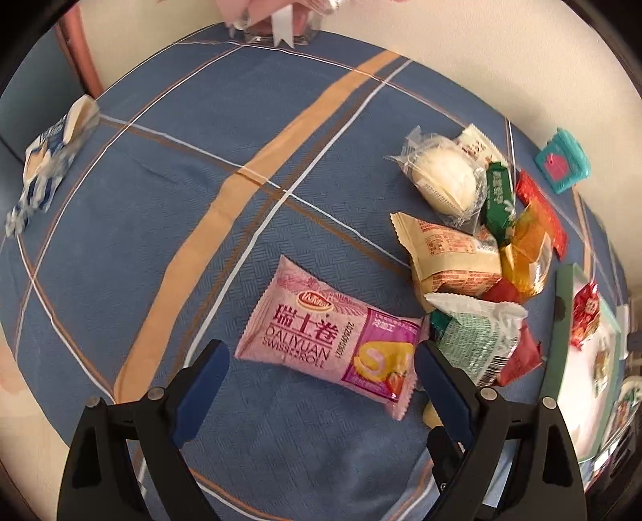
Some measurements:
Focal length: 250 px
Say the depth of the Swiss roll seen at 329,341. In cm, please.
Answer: 12 cm
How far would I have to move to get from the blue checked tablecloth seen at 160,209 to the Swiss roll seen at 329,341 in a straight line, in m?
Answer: 0.16 m
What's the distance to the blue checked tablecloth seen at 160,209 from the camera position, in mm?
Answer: 160 mm
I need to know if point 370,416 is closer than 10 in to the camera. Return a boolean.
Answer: true
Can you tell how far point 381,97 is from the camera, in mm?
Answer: 223 mm
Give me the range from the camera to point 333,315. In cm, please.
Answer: 12 cm
